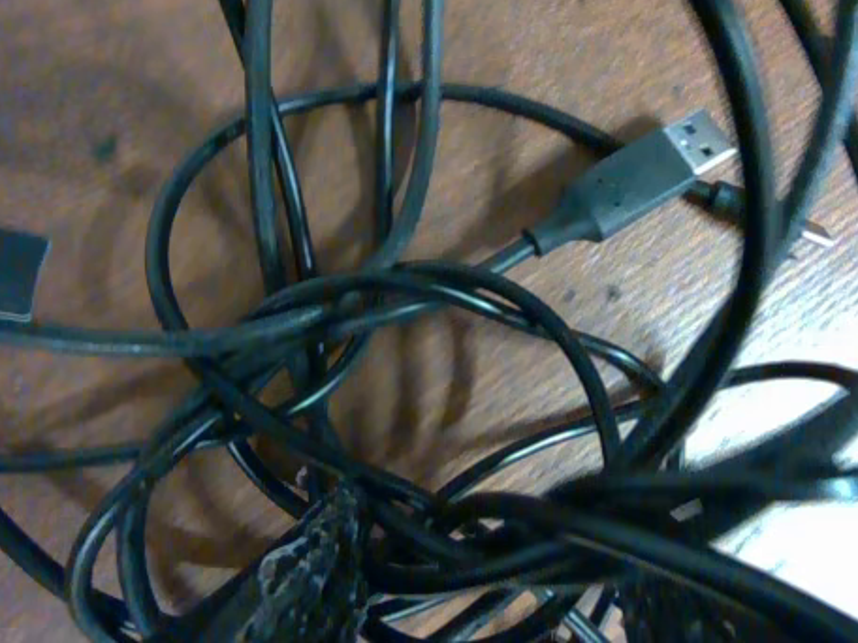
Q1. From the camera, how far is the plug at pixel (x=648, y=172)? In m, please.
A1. Maybe 0.132 meters.

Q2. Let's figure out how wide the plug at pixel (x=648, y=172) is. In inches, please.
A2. I'd estimate 0.6 inches.

